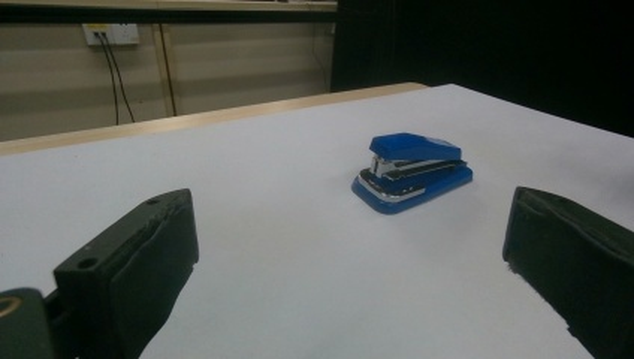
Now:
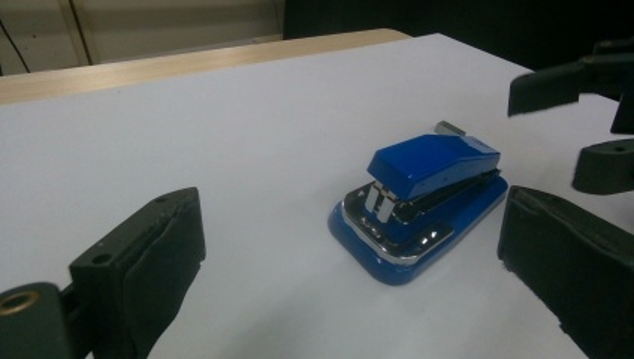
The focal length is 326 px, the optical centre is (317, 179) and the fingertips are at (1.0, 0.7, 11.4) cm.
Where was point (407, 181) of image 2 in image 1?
[387, 150]
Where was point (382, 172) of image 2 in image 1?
[376, 148]
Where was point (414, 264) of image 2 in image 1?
[398, 202]
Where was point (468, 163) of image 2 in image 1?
[432, 149]
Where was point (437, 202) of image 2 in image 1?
[415, 172]
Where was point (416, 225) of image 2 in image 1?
[401, 182]
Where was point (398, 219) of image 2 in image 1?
[388, 176]
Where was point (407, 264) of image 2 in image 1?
[393, 201]
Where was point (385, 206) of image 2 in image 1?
[379, 168]
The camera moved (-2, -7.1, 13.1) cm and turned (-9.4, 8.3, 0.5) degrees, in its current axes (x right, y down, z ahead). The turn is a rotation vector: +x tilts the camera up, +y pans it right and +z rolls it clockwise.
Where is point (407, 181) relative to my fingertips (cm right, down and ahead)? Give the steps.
In image 1: (387, 150)
Lens distortion: small
Corrected for the turn = (387, 150) rotated by (9.4, -8.3, -0.5) degrees = (339, 95)
Parallax in y = 95 − 181 = -86 px
Pixels from centre = 95 − 179 = -84 px
Depth = (focal length × move down − pixels from centre × move ahead) ÷ parallax = (326 × (-7.1) − (-84) × 13.1) ÷ (-86) = (-2314.6 − (-1100.4)) ÷ (-86) = -1214.2 ÷ (-86) = 14.1 cm
Right of the camera = (x − centre x) × depth ÷ focal length = (407 − 317) × 14.1 ÷ 326 = 3.9 cm
Down from the camera = (y − centre y) × depth ÷ focal length = (181 − 179) × 14.1 ÷ 326 = 0.1 cm
From the fingertips = (right, down, depth) − fingertips = (3.9, 0.1, 14.1) − (1.0, 0.7, 11.4) = (2.9, -0.6, 2.7) cm
Between the fingers? no
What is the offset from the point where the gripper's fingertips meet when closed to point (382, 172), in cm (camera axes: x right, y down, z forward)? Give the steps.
In image 1: (376, 148)
Lens distortion: small
Corrected for the turn = (376, 148) rotated by (9.4, -8.3, -0.5) degrees = (329, 93)
Parallax in y = 93 − 172 = -79 px
Pixels from centre = 93 − 179 = -86 px
Depth = (focal length × move down − pixels from centre × move ahead) ÷ parallax = (326 × (-7.1) − (-86) × 13.1) ÷ (-79) = (-2314.6 − (-1126.6)) ÷ (-79) = -1188 ÷ (-79) = 15.0 cm
Right of the camera = (x − centre x) × depth ÷ focal length = (382 − 317) × 15.0 ÷ 326 = 3.0 cm
Down from the camera = (y − centre y) × depth ÷ focal length = (172 − 179) × 15.0 ÷ 326 = -0.3 cm
From the fingertips = (right, down, depth) − fingertips = (3.0, -0.3, 15.0) − (1.0, 0.7, 11.4) = (2.0, -1.0, 3.6) cm
Between the fingers? no
